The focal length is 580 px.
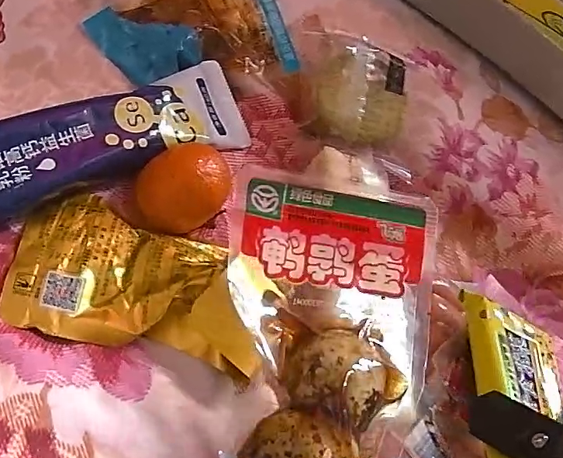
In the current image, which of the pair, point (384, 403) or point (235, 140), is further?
point (235, 140)

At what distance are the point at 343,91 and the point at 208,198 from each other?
9.3 cm

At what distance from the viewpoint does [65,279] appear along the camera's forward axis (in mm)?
185

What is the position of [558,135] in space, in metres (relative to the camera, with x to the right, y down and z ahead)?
(0.169, -0.064, 0.326)

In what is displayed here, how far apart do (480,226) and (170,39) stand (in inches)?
7.48

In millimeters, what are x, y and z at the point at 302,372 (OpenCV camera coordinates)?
(5, 38, 151)

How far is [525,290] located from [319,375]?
0.699 ft

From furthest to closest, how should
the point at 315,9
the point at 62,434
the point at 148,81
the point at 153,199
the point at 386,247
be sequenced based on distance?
the point at 315,9, the point at 148,81, the point at 153,199, the point at 386,247, the point at 62,434

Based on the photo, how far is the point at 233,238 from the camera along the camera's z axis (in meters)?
0.18

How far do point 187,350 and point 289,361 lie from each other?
0.04 metres

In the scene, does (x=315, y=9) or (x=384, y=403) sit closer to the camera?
(x=384, y=403)

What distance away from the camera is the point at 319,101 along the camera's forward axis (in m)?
0.27

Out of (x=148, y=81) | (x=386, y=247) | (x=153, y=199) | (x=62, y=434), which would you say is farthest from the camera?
(x=148, y=81)

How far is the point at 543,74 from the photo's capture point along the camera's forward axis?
31.3 cm

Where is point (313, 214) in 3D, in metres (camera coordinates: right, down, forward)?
(0.010, -0.005, 0.180)

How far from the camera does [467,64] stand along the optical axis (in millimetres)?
321

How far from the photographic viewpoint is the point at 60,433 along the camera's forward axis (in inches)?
5.96

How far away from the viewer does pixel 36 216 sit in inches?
7.75

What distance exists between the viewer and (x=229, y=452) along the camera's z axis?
0.16 m

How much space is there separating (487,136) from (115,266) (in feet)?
0.70

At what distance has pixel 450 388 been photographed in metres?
0.21

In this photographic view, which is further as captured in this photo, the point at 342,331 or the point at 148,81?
the point at 148,81
